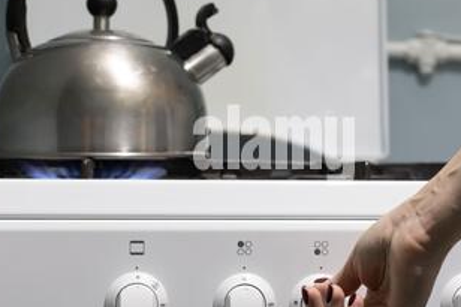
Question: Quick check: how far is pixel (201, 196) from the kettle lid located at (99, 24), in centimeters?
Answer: 31.2 cm

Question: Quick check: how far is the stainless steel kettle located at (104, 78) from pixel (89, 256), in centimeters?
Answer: 22.2 cm

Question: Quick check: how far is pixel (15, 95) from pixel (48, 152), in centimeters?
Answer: 7.7 cm

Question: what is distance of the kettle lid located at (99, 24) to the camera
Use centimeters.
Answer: 121.0 cm

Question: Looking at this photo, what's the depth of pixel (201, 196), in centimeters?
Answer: 97.6 cm

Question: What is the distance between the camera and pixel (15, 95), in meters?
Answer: 1.138 m

